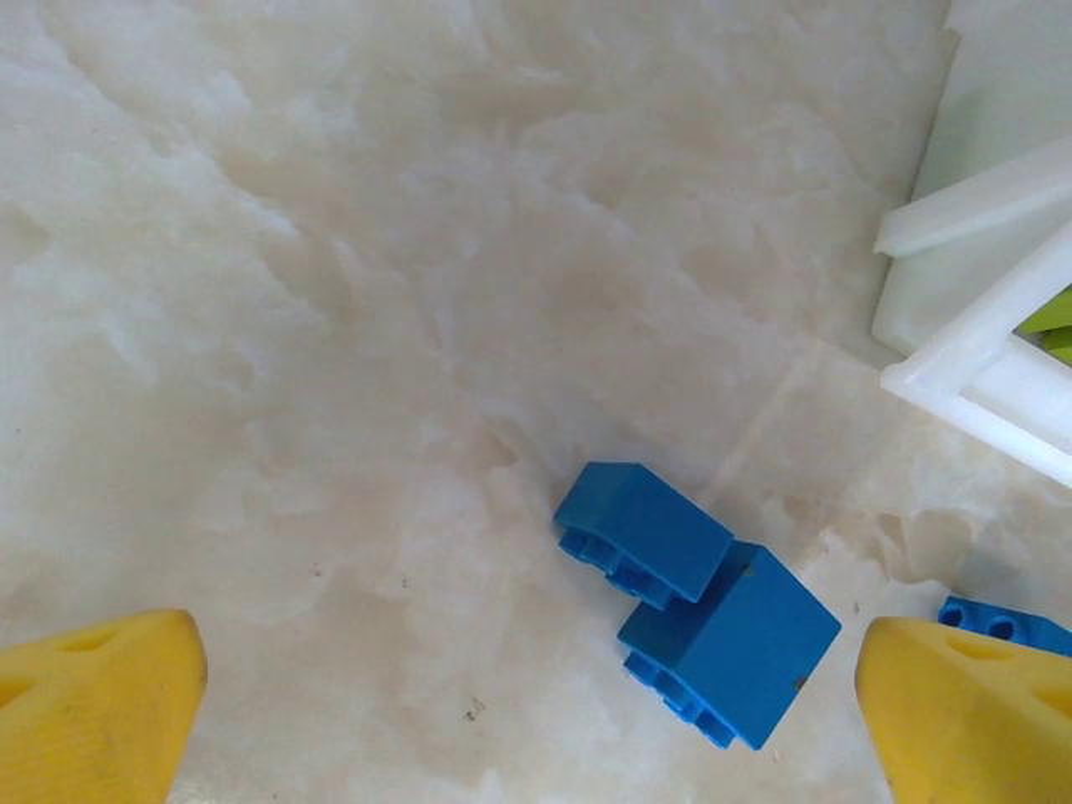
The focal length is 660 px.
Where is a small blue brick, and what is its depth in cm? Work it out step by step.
Pixel: (630, 526)
Edges: (573, 487), (709, 581)
Size in the image = √((709 − 573)² + (581 − 487)²) = 165 px
Real size ≈ 4.1 cm
Depth = focal length × real size ÷ size in the image = 660 × 4.1 ÷ 165 = 16.4 cm
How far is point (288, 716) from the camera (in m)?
0.157
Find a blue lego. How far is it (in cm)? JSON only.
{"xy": [992, 620], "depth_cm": 19.5}
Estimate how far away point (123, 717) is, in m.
0.077
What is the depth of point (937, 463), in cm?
21.8
